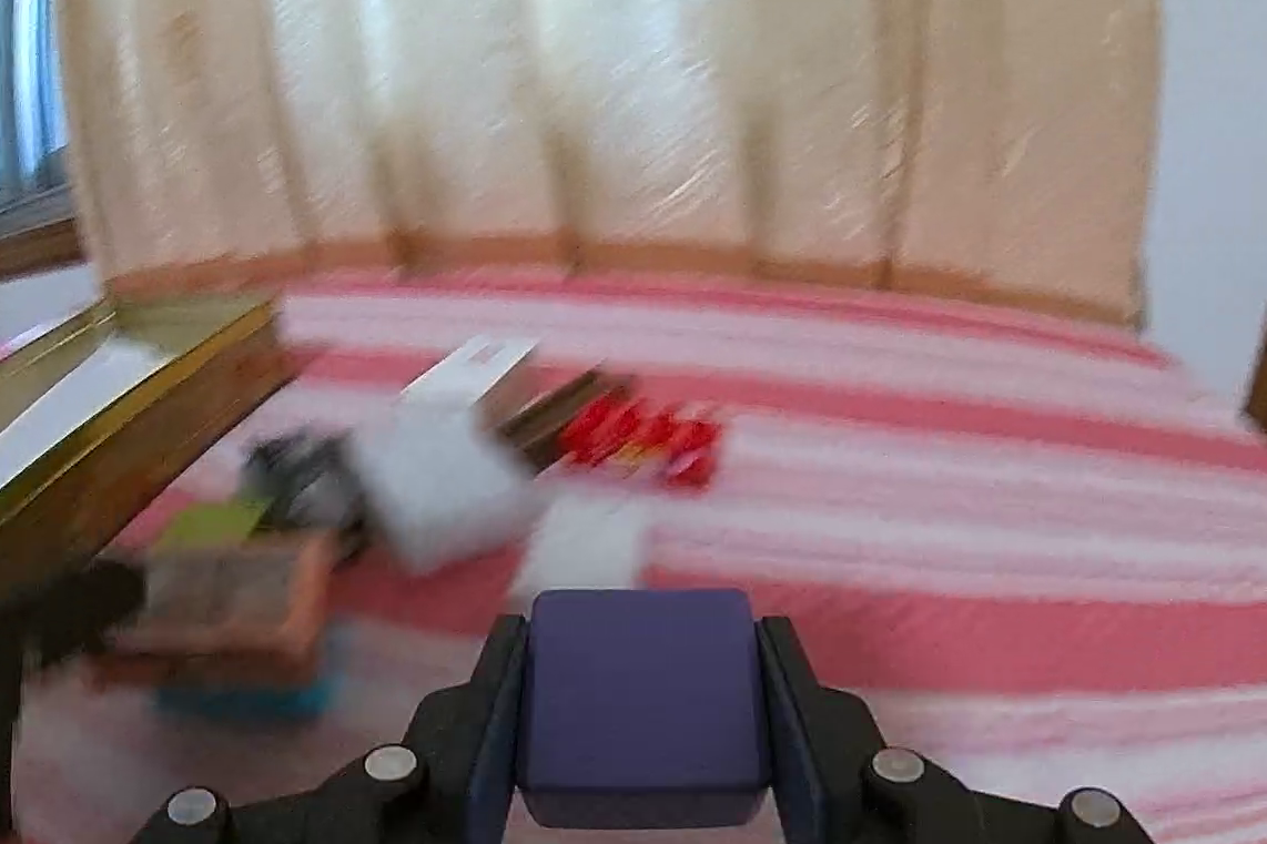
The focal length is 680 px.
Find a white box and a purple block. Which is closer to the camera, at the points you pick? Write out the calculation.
White box: pixel (485, 377), depth ~ 31.6 cm
Purple block: pixel (645, 712), depth ~ 10.0 cm
Compare the depths: 10.0 < 31.6
Answer: purple block
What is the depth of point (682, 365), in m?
0.40
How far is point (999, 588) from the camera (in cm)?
22.6
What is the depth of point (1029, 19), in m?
0.37
